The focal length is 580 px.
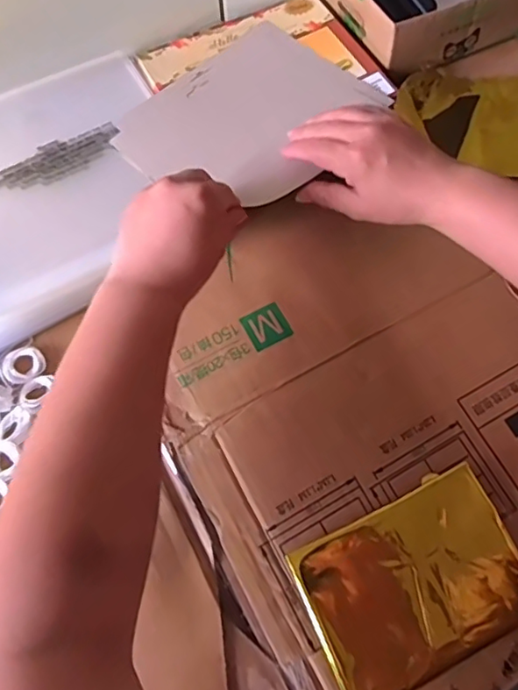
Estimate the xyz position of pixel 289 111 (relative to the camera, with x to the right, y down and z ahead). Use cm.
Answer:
(2.8, -21.3, 51.2)

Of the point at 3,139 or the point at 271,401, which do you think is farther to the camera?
the point at 3,139

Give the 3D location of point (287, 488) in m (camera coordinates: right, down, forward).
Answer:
(0.021, 0.104, 0.423)

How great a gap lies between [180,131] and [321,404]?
0.900 feet

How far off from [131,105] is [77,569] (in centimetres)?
41.4

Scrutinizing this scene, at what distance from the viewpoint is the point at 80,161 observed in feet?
1.65

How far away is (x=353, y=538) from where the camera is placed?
402 mm

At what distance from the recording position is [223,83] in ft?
1.75

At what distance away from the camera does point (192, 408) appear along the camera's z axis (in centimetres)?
44.5

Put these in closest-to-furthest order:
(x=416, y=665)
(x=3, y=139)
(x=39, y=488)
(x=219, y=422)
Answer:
(x=39, y=488) < (x=416, y=665) < (x=219, y=422) < (x=3, y=139)

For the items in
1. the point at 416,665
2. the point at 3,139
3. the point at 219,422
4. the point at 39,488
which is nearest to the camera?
the point at 39,488

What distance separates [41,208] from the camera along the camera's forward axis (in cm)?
48.4

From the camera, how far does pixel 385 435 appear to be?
0.44 meters

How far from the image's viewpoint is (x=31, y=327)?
1.485 ft

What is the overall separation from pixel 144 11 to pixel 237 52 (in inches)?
6.47

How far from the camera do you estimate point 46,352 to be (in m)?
0.46

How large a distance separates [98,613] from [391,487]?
0.23 m

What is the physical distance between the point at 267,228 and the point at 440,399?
20.4 cm

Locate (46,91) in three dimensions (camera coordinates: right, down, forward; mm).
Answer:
(-196, -235, 531)

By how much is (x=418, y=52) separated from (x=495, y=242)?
0.795 ft

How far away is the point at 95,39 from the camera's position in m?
0.64

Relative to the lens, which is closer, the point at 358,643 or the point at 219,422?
the point at 358,643

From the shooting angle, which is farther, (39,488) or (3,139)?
(3,139)
